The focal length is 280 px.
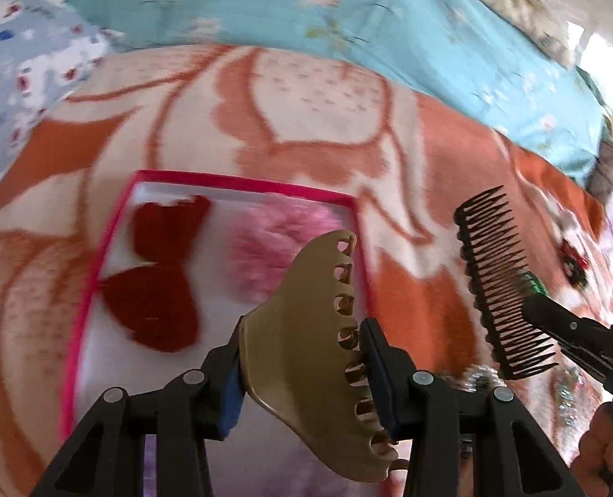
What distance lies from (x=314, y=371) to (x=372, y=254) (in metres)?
0.189

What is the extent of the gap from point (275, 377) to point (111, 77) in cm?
44.5

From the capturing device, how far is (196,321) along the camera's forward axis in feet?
0.605

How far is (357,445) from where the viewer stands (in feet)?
0.276

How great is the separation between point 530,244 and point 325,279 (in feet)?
1.310

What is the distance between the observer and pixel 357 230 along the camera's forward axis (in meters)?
0.246

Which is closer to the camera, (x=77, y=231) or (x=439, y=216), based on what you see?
(x=77, y=231)

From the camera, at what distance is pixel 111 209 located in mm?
217

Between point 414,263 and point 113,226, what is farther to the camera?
point 414,263

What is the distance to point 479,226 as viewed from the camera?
0.172m

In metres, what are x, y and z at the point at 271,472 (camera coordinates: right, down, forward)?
(-0.023, 0.147, 0.141)

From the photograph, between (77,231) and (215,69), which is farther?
(215,69)

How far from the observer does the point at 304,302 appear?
11.6cm

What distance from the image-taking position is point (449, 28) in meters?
0.308

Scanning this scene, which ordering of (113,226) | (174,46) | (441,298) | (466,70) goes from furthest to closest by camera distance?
(466,70) → (174,46) → (441,298) → (113,226)

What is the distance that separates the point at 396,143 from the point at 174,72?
33.1 cm

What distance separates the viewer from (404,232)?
0.312 m

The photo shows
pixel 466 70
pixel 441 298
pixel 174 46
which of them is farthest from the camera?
pixel 466 70

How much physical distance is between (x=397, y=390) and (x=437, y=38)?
49.2 cm

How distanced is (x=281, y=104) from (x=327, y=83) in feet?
0.255

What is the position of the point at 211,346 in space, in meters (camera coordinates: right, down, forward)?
(-0.067, 0.069, 0.182)

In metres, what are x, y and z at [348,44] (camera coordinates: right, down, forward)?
(0.063, -0.311, 0.344)

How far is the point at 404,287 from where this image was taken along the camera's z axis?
0.266 meters
